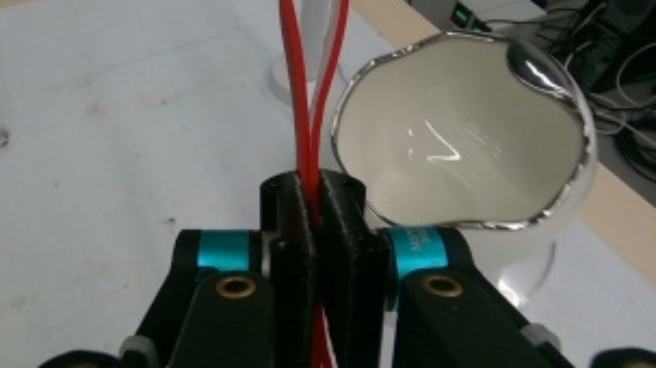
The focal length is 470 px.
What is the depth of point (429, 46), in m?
0.272
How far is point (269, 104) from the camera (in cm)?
37.8
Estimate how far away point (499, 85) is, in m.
0.259
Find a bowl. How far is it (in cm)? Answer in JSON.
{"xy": [451, 152], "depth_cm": 29.9}
